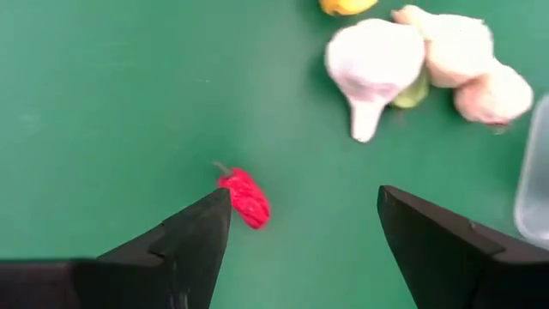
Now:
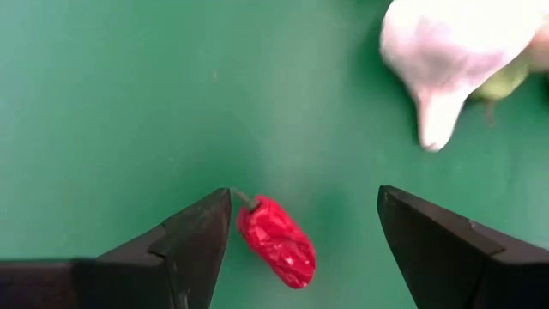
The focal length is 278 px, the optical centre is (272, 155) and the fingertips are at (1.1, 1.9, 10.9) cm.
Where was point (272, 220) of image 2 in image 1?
[241, 184]
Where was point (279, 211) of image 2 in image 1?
[247, 178]
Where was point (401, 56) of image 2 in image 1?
[335, 77]
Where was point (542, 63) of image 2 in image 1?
[438, 81]
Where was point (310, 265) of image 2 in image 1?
[265, 214]
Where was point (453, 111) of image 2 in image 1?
[374, 116]
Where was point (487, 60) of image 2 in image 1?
[387, 87]
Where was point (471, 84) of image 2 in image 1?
[383, 99]
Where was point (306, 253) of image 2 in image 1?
[263, 206]
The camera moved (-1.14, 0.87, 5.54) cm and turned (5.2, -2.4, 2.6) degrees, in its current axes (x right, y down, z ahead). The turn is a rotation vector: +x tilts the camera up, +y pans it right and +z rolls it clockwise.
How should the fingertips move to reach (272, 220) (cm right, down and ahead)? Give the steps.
Match in image 1: (241, 184)
Lens distortion: small
With the camera's turn undone = (241, 184) rotated by (-5.2, 2.4, -2.6) degrees = (254, 211)
Disparity in x = 254 - 272 = -18 px
Pixels from centre = 254 - 272 = -18 px
Depth = (focal length × move right - pixels from centre × move ahead) / disparity = (278 × (-1.14) - (-18) × 5.54) / (-18) = (-316.92 - (-99.72)) / (-18) = -217.2 / (-18) = 12.1 cm
Right of the camera = (x - centre x) × depth / focal length = (272 - 272) × 12.1 / 278 = 0.0 cm
Down from the camera = (y - centre y) × depth / focal length = (220 - 155) × 12.1 / 278 = 2.8 cm
Offset = (right, down, depth) - fingertips = (0.0, 2.8, 12.1) - (1.1, 1.9, 10.9) = (-1.1, 0.9, 1.2) cm
Between the fingers? maybe
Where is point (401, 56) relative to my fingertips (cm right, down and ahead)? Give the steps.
Match in image 1: (335, 77)
Lens distortion: small
With the camera's turn undone = (335, 77) rotated by (-5.2, 2.4, -2.6) degrees = (343, 100)
Disparity in x = 343 - 401 = -58 px
Pixels from centre = 343 - 272 = 71 px
Depth = (focal length × move right - pixels from centre × move ahead) / disparity = (278 × (-1.14) - 71 × 5.54) / (-58) = (-316.92 - 393.34) / (-58) = -710.26 / (-58) = 12.2 cm
Right of the camera = (x - centre x) × depth / focal length = (401 - 272) × 12.2 / 278 = 5.7 cm
Down from the camera = (y - centre y) × depth / focal length = (56 - 155) × 12.2 / 278 = -4.3 cm
Offset = (right, down, depth) - fingertips = (5.7, -4.3, 12.2) - (1.1, 1.9, 10.9) = (4.6, -6.2, 1.3) cm
Between the fingers? no
